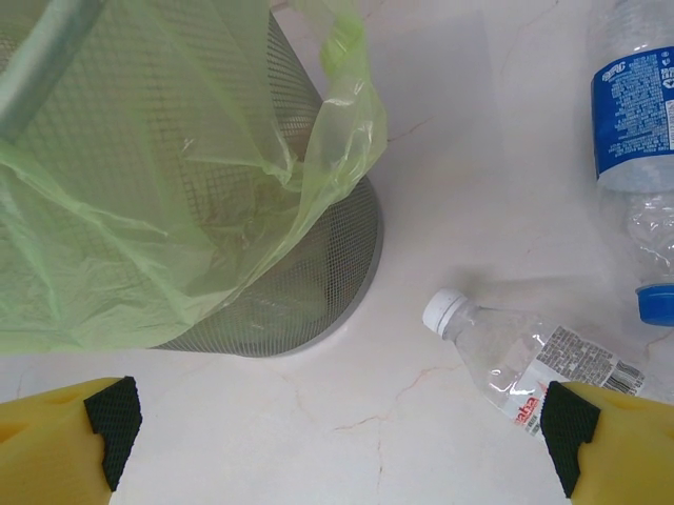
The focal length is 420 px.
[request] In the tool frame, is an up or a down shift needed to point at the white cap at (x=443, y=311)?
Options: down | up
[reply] down
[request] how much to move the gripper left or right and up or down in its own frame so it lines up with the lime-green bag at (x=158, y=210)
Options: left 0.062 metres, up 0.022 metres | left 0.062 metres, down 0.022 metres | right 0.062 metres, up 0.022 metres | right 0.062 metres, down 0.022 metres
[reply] left 0.062 metres, up 0.022 metres
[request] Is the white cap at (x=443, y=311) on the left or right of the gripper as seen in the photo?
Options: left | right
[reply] right
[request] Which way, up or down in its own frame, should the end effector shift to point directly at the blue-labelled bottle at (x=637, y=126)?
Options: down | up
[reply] up
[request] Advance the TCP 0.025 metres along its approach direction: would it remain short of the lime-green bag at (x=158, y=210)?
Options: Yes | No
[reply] Yes
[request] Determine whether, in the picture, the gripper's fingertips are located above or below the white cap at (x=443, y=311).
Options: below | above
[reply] below
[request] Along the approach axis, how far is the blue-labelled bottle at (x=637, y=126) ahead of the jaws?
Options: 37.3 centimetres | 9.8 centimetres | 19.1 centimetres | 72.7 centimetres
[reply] 19.1 centimetres
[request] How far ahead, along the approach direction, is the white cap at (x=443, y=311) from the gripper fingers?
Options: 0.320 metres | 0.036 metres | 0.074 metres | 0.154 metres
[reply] 0.154 metres
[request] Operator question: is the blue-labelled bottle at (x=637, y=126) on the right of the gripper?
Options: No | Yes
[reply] Yes
